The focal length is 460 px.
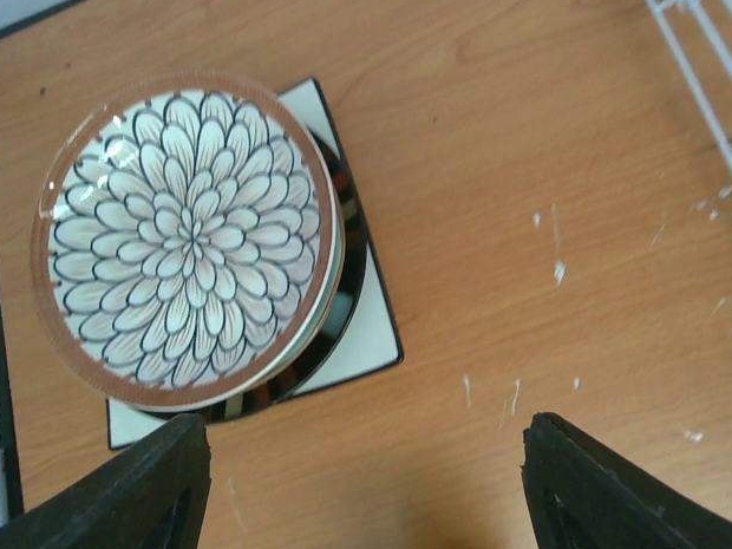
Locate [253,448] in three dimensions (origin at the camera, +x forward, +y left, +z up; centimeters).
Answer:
(31.7, 7.8, -12.0)

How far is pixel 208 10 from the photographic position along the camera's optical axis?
393mm

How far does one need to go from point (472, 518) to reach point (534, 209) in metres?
0.202

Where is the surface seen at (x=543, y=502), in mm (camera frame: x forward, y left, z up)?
(85, -33, -42)

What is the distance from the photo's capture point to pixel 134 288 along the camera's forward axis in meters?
0.303

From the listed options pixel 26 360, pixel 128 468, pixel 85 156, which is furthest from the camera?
pixel 26 360

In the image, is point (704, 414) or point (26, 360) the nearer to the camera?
point (704, 414)

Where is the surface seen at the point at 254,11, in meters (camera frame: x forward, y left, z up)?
(0.384, 0.094, 0.222)

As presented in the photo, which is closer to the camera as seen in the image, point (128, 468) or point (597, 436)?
point (128, 468)

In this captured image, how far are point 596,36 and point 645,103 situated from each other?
6.1 cm

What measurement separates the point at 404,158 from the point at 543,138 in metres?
0.097

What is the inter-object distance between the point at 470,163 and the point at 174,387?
243 millimetres

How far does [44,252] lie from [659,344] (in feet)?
1.290

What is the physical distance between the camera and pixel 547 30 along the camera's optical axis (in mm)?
334

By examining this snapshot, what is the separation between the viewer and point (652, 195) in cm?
30.1

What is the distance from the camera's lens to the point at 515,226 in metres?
0.313

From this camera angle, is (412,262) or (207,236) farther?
(412,262)

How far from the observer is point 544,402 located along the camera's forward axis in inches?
11.41

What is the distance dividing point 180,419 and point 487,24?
35.8 cm

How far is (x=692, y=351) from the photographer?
280 millimetres

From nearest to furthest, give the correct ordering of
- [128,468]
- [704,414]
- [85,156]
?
[128,468], [704,414], [85,156]

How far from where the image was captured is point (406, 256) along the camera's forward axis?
32.2 centimetres

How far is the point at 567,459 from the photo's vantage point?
75 mm
